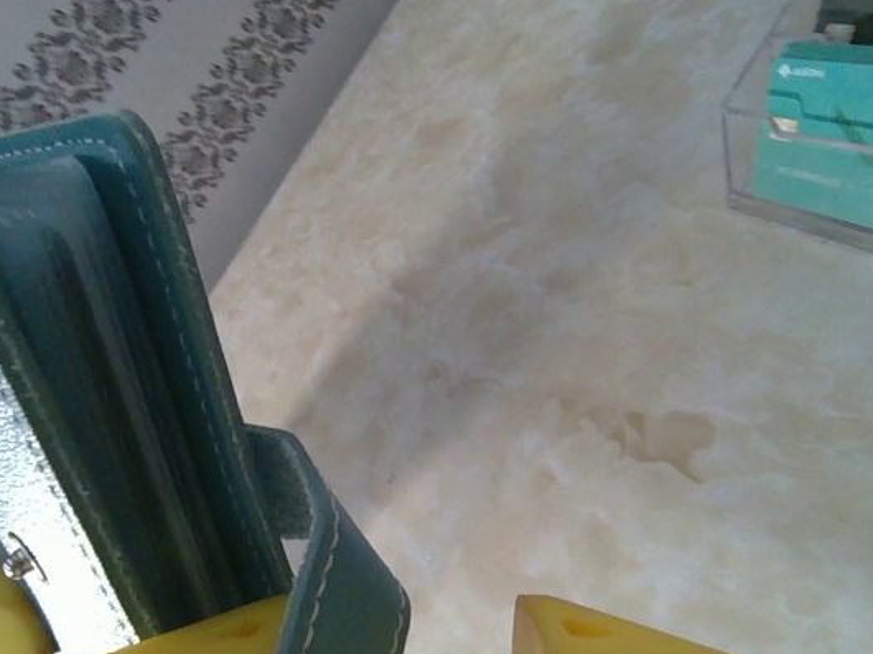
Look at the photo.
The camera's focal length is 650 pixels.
(1) After the wrist spins the camera 180 degrees about its viewing axis, where does the teal credit card at (854,121) appear, left or right?
Solution: left
(2) If the wrist camera were remounted upside down, on which side of the teal credit card at (854,121) would the gripper show up in its photos, left or right?
Solution: right
